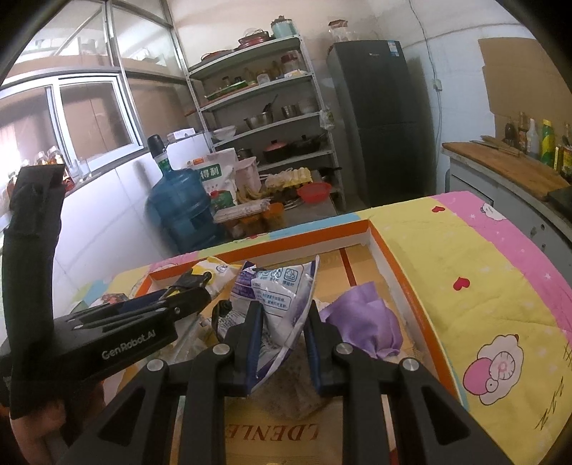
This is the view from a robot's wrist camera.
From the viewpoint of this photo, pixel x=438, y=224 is 9 in away.
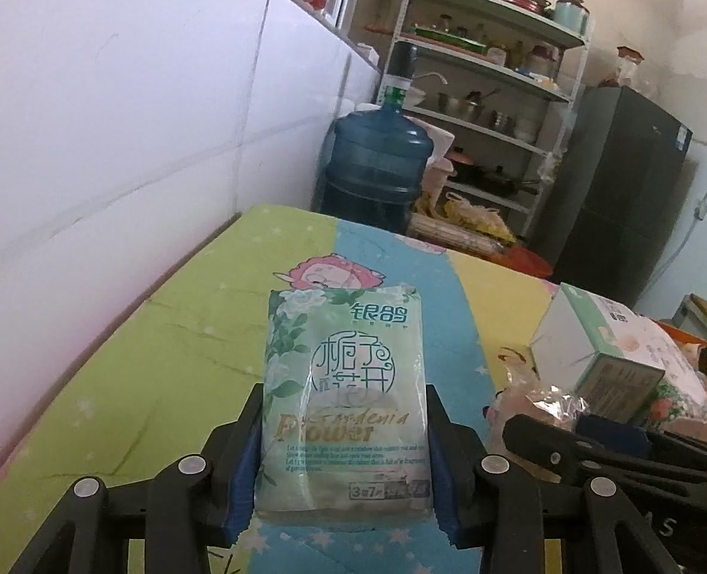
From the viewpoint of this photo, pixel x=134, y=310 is 10 in away.
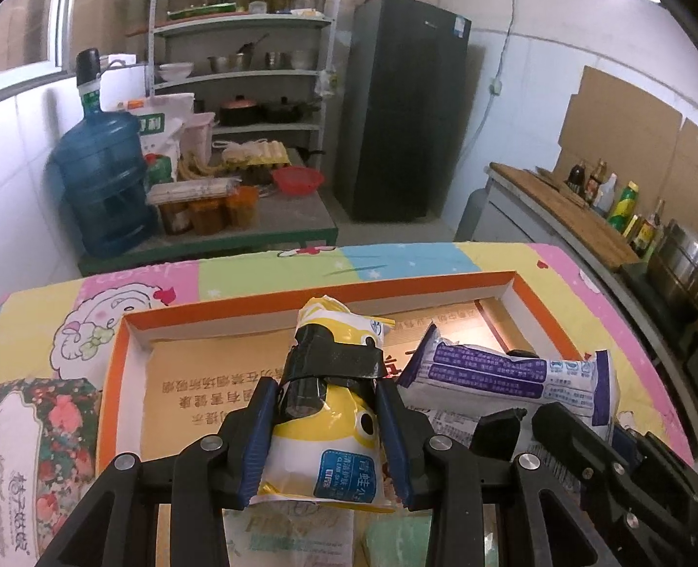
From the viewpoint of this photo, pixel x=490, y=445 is 4 in away.
